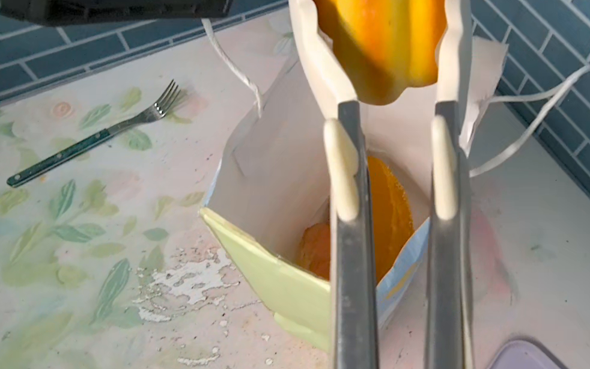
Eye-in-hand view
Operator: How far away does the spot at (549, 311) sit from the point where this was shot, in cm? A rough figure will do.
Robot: About 45 cm
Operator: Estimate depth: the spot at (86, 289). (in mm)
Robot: About 517 mm
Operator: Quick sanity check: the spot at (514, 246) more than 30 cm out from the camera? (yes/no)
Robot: Yes
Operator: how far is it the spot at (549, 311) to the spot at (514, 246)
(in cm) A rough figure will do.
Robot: About 8 cm
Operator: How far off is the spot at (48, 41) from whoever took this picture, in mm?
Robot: About 664 mm
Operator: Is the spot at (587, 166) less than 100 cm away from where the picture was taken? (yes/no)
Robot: Yes
